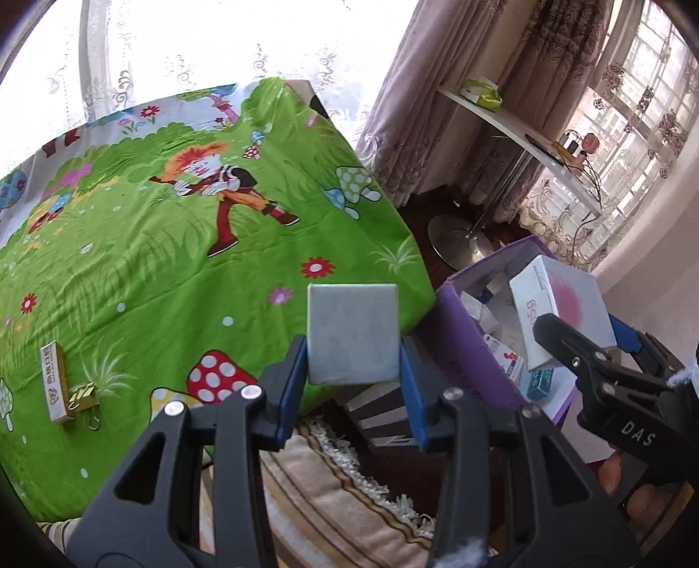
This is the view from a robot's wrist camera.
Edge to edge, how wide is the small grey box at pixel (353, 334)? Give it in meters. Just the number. 0.039
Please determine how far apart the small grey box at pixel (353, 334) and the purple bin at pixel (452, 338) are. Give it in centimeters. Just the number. 24.1
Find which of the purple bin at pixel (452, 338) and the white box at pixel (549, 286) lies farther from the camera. purple bin
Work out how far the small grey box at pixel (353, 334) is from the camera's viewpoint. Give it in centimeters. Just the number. 11.0
